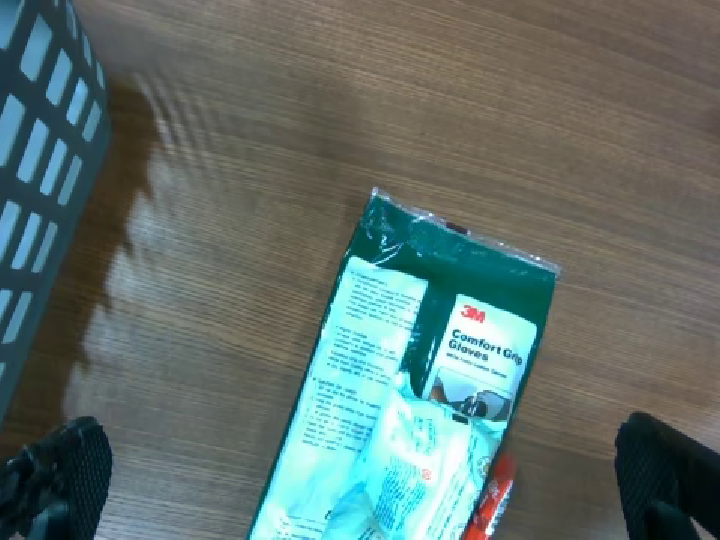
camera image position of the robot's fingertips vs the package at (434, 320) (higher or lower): Lower.
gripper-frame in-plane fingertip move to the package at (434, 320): 4.3 cm right, then 8.7 cm down.
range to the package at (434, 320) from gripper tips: 20.9 cm.
